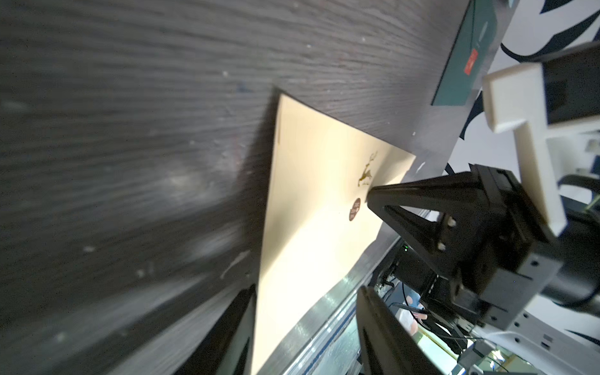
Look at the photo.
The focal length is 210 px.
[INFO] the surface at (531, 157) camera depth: 11.2 centimeters
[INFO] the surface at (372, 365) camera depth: 8.1 centimeters
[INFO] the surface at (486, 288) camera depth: 12.6 centimeters
